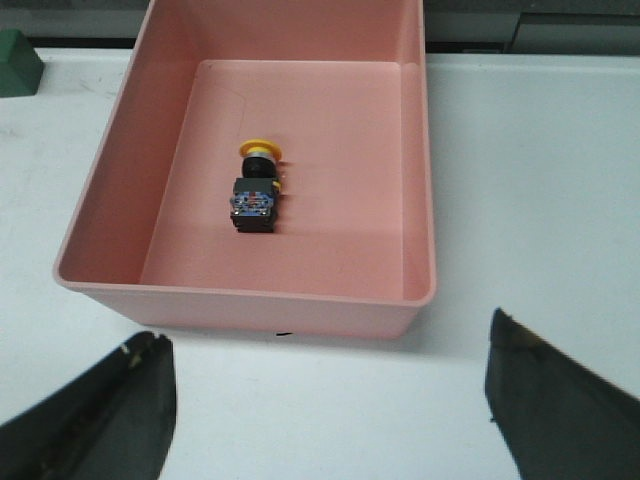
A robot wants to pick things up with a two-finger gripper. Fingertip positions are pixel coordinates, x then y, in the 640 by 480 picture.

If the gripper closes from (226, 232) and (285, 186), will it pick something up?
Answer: Yes

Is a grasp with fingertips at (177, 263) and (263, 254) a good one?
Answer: No

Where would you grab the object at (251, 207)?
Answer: [[224, 211], [291, 210]]

